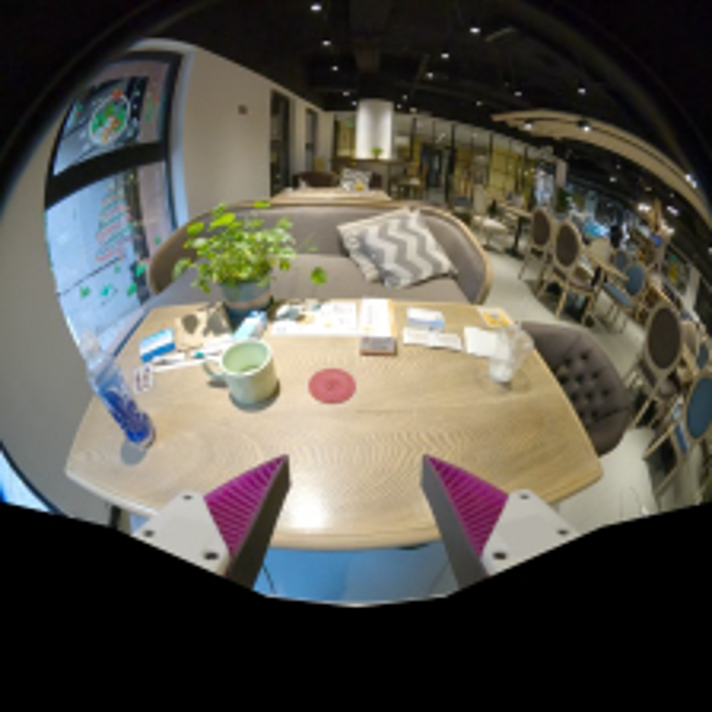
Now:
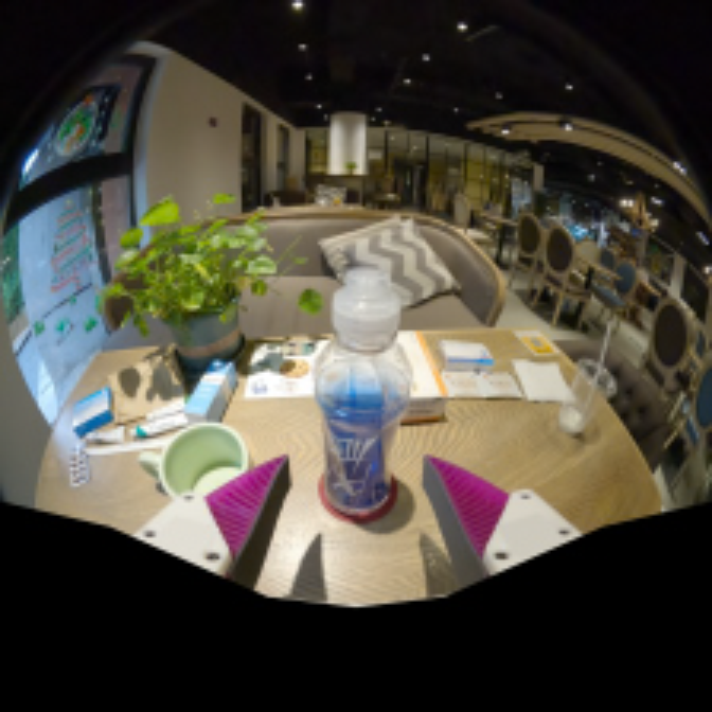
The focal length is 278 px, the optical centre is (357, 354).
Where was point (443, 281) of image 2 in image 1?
[440, 265]
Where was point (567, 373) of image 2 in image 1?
[513, 342]
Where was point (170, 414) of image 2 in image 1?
[221, 342]
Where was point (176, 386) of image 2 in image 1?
[224, 326]
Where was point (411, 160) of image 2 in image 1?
[440, 145]
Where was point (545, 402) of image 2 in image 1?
[481, 356]
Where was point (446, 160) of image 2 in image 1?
[472, 149]
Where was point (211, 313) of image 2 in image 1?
[253, 280]
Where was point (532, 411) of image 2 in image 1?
[467, 360]
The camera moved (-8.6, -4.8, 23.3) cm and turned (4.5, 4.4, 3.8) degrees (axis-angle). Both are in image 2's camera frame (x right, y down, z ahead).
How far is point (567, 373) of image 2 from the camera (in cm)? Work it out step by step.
In image 1: (513, 342)
Lens distortion: too large to triangulate
Estimated depth ≈ 47.9 cm
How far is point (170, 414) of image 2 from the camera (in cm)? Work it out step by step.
In image 1: (221, 342)
Lens distortion: too large to triangulate
Estimated depth ≈ 34.4 cm
